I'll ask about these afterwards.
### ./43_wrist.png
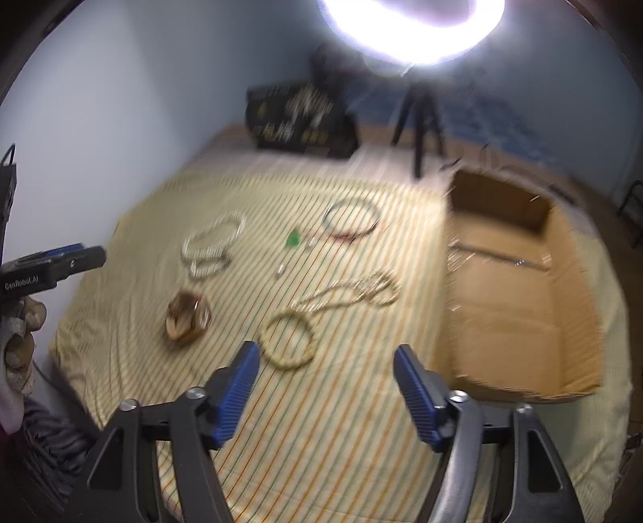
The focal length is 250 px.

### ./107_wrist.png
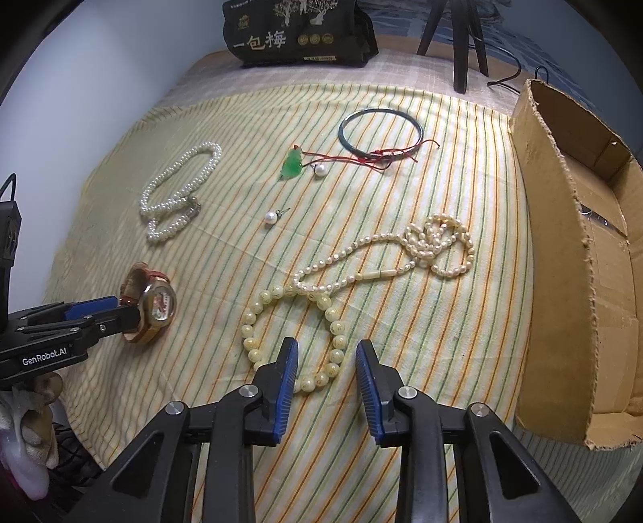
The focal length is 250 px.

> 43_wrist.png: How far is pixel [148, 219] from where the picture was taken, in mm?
It's 392 millimeters away.
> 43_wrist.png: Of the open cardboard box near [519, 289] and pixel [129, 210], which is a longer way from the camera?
It's pixel [129, 210].
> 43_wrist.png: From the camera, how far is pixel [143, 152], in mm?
That's 401 millimeters.
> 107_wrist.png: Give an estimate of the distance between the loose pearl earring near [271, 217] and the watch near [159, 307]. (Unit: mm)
Close to 103 millimeters.
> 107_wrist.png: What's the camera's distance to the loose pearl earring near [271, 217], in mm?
Approximately 158 millimeters.
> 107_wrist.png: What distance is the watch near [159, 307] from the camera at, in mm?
The camera is 147 millimeters from the watch near [159, 307].
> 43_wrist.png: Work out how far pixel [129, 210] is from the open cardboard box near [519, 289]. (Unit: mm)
I get 711 millimeters.
